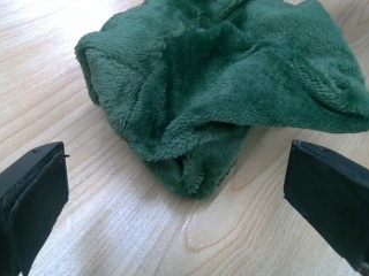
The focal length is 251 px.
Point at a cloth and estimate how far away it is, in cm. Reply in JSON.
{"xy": [228, 97], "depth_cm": 11.3}
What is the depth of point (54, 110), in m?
0.168
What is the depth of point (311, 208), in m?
0.081
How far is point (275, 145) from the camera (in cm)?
16.2
